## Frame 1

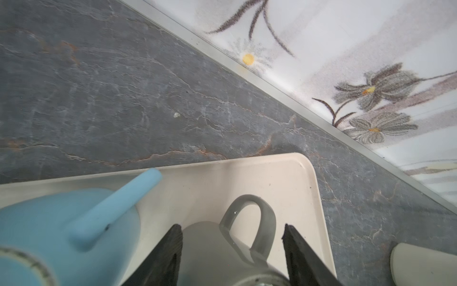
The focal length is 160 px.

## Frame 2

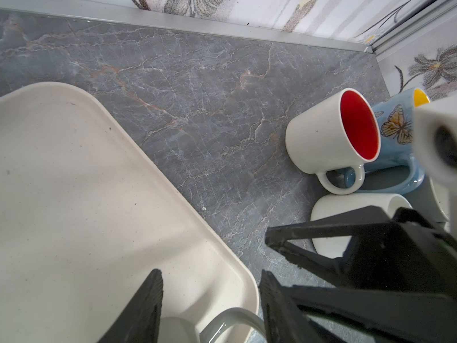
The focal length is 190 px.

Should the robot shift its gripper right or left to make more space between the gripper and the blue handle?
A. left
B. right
A. left
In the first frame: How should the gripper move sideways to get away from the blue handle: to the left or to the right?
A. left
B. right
B. right
